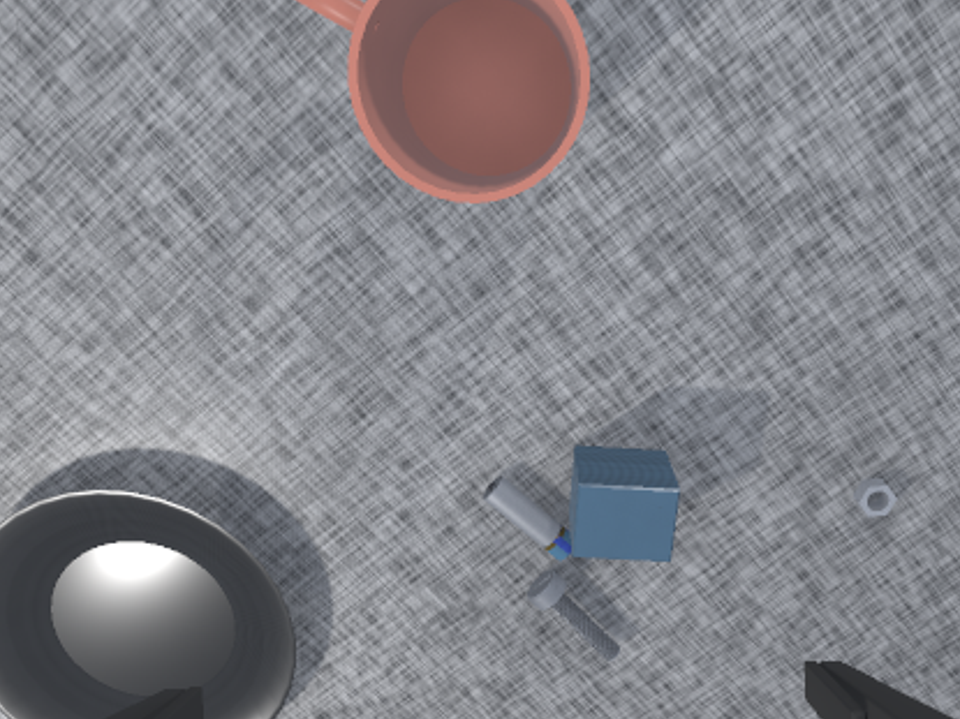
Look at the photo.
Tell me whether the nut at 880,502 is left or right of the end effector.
right
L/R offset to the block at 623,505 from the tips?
4 cm right
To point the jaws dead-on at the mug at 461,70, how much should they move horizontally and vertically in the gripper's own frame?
3 cm left, 18 cm up
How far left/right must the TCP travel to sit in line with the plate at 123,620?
21 cm left
